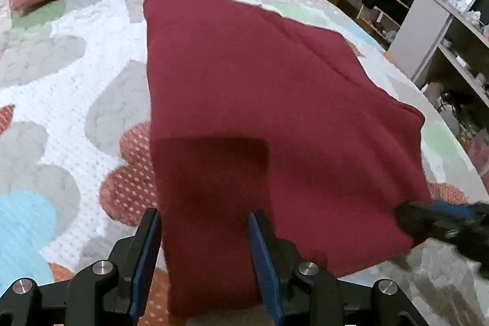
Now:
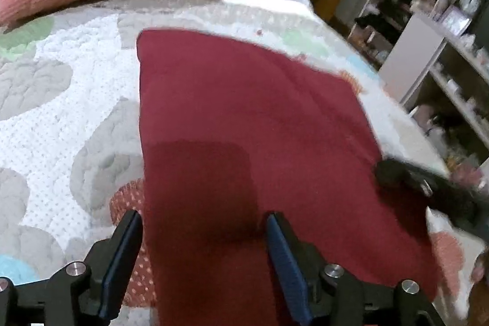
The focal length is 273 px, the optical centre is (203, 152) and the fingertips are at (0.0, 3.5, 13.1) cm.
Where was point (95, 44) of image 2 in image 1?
[105, 20]
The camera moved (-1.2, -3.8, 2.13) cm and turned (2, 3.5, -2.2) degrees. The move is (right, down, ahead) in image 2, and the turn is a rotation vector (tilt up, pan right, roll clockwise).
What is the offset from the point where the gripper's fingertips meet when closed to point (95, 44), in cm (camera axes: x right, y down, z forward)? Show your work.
In image 1: (105, 20)
Lens distortion: too large to triangulate
Depth by eye ≈ 28.2 cm
Right of the camera ≈ -12.5 cm
Down from the camera ≈ -12.5 cm
Offset = (right, down, depth) - fingertips = (-12.5, -12.5, 28.2) - (0.0, 3.5, 13.1) = (-12.5, -16.0, 15.1) cm
Between the fingers? no
